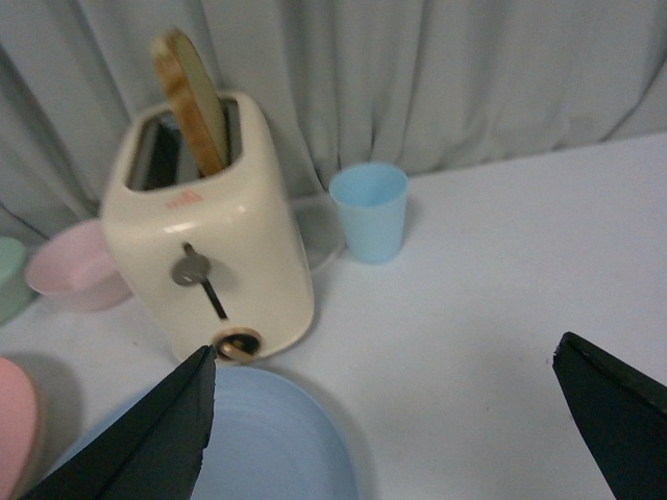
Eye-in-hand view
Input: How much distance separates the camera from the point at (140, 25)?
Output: 36.4 cm.
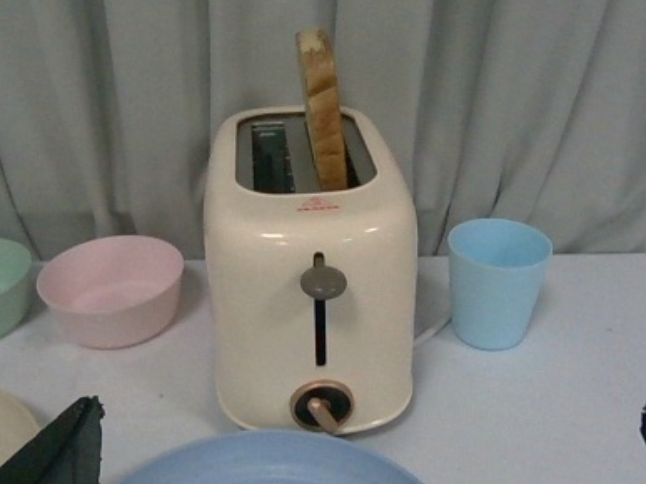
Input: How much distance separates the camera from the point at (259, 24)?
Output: 51.0 cm.
